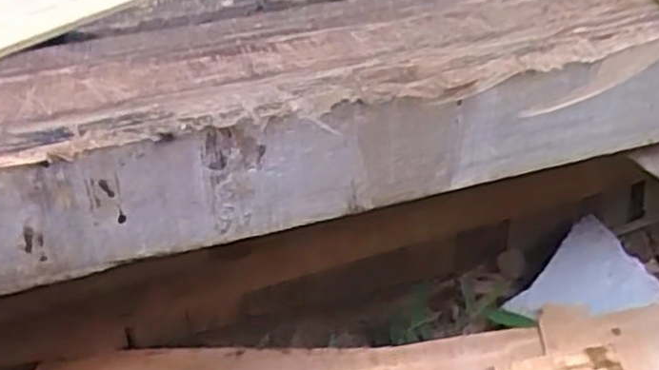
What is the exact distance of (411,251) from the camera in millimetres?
1066

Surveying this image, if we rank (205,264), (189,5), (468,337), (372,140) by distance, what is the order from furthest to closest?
(468,337) > (205,264) > (189,5) > (372,140)

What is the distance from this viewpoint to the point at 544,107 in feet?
1.314

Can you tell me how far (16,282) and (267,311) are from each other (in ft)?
2.382

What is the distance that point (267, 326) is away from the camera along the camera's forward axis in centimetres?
107.4

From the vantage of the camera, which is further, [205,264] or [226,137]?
[205,264]

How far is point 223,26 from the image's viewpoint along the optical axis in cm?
41.1

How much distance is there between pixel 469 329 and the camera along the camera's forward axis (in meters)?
0.970

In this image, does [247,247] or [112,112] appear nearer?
[112,112]

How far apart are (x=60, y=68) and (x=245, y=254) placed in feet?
1.696

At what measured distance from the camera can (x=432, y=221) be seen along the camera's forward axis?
93.9cm

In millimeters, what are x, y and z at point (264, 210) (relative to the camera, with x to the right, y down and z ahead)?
(-35, 13, 382)

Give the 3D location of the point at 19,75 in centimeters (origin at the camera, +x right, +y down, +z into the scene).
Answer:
(-16.4, -5.8, 37.1)

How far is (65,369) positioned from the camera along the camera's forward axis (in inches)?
40.06

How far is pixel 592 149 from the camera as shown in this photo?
0.436 m

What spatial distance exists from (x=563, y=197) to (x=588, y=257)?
90mm

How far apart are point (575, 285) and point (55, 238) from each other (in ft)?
2.560

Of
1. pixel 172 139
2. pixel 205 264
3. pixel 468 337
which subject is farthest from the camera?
pixel 468 337

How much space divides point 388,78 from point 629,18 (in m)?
0.152

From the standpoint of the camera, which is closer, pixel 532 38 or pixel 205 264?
pixel 532 38

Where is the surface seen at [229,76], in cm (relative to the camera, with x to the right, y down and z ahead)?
(-5.1, -5.6, 36.3)

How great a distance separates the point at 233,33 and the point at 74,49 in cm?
8.8

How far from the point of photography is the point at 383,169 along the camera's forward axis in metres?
0.391
